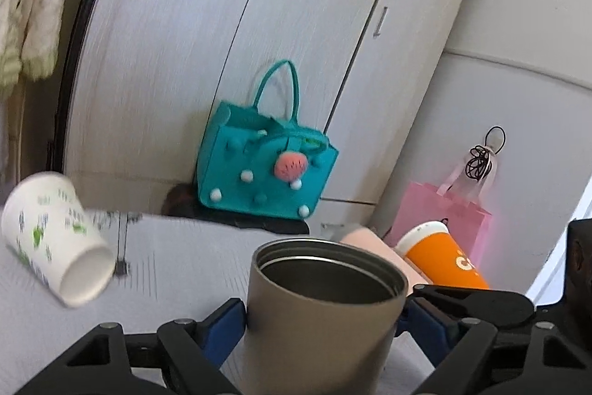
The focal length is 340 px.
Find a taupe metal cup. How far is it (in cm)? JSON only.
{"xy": [325, 321], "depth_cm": 12.8}
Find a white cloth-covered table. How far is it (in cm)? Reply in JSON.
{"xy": [44, 353], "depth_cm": 14.4}
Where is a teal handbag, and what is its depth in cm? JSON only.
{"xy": [265, 169], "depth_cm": 72.9}
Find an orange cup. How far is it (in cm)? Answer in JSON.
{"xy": [444, 261], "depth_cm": 36.6}
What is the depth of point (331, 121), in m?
0.992
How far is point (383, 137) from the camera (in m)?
1.138
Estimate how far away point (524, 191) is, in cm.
82.1
